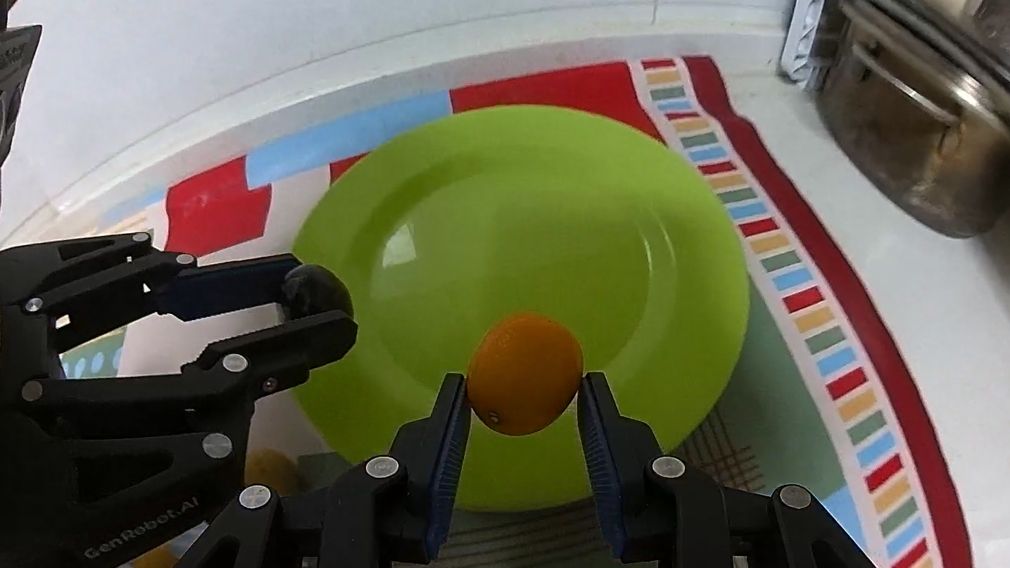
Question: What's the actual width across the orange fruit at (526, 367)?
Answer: 28 millimeters.

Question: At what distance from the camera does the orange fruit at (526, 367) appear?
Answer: 105 millimeters.

